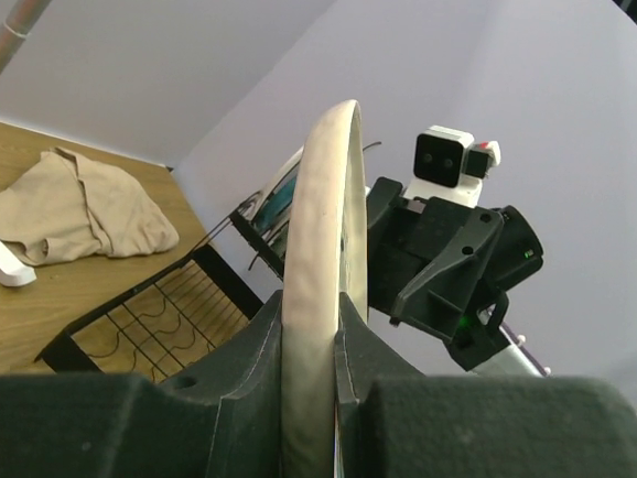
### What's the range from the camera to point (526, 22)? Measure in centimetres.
It's roughly 83.8 cm from the lens.

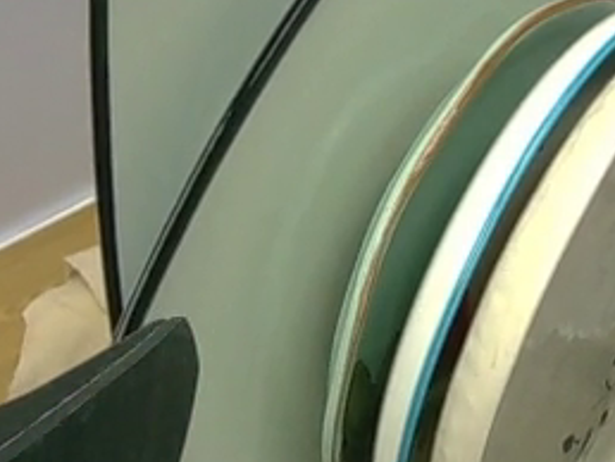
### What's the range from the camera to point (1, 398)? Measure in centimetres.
It's roughly 69.6 cm from the lens.

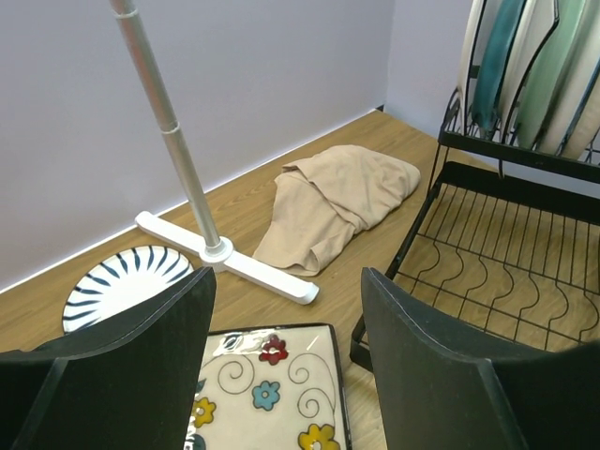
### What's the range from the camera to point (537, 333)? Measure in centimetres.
It's roughly 47.2 cm from the lens.

